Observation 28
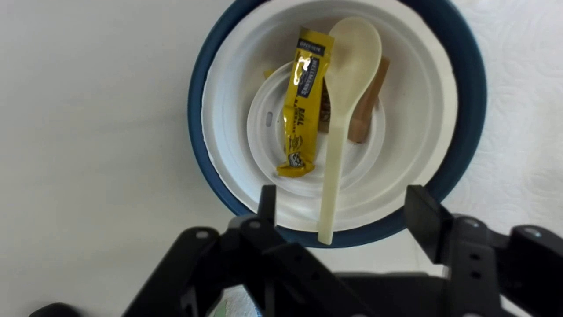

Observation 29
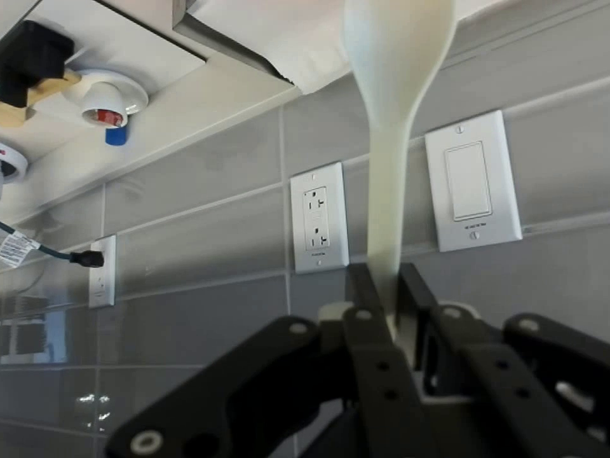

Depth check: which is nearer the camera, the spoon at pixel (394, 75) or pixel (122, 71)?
spoon at pixel (394, 75)
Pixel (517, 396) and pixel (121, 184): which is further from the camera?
pixel (121, 184)
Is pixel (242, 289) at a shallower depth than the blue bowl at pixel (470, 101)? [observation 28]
Nope
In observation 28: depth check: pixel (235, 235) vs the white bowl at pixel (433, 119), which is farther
white bowl at pixel (433, 119)
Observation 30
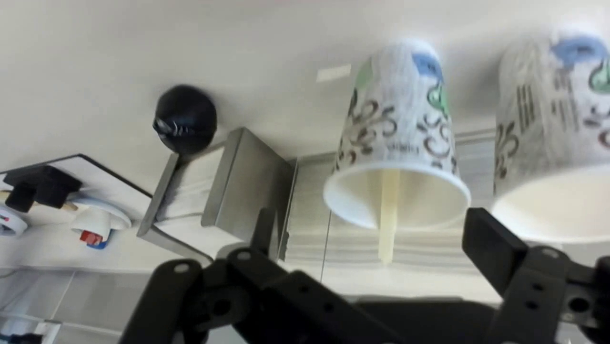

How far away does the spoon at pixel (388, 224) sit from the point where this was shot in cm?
24.8
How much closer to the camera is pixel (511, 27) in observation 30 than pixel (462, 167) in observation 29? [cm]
17.9
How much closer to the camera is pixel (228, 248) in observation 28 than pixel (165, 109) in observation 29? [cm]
55.0
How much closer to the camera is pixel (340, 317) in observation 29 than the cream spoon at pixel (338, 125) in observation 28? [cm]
6.5
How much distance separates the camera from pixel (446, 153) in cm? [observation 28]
20.4
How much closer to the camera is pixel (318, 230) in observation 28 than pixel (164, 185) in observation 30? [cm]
20.0
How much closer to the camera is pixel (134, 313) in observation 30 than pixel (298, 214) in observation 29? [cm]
41.5
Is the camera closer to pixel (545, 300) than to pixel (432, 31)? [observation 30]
Yep
